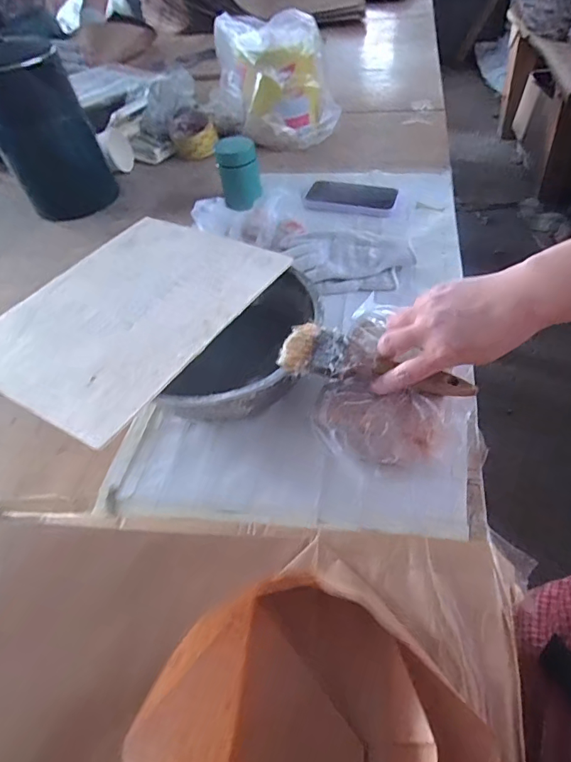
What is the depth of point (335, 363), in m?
0.397
